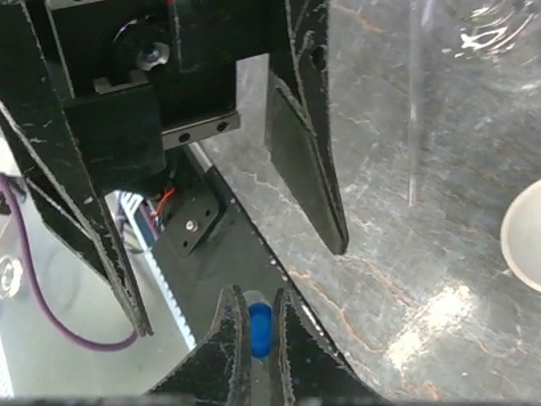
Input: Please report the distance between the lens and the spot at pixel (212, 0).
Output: 19.8 centimeters
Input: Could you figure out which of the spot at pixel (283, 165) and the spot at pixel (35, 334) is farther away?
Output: the spot at pixel (35, 334)
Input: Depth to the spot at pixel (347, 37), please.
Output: 41.1 centimeters
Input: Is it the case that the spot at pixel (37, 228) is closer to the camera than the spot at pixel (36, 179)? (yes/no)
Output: no
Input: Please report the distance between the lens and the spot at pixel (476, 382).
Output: 30.2 centimeters
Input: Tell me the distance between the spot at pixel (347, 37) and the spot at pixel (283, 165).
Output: 20.9 centimeters
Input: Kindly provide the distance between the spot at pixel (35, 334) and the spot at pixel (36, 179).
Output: 57.0 centimeters
